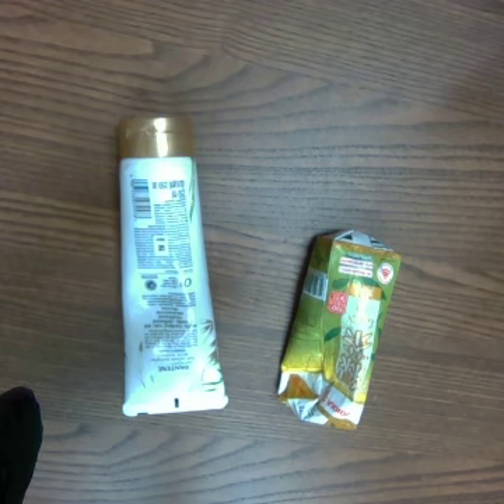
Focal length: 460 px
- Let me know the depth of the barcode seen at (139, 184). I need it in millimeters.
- 291 mm
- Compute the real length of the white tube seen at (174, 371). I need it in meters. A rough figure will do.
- 0.21 m
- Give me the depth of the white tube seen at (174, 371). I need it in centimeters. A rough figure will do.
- 32 cm
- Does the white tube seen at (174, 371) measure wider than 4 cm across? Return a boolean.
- True
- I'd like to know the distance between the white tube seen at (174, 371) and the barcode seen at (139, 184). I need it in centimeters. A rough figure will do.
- 13 cm
